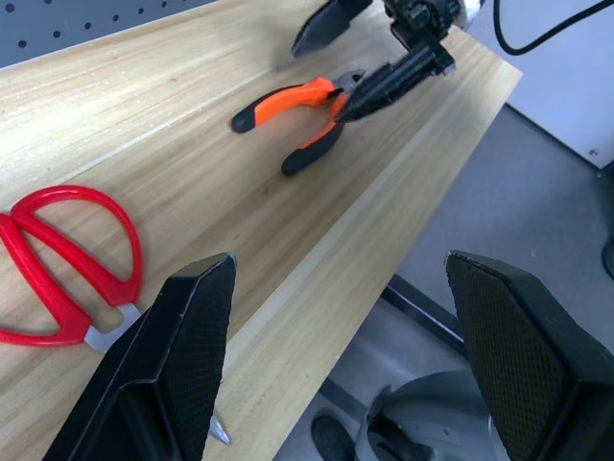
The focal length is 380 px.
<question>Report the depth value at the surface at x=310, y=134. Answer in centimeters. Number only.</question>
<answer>30.1</answer>
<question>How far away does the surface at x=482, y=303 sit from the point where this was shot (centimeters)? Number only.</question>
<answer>8.5</answer>
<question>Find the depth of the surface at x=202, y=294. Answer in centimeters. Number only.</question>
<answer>7.8</answer>
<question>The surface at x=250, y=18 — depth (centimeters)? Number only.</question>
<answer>36.3</answer>
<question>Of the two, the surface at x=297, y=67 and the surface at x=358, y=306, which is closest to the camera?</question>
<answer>surface at x=358, y=306</answer>
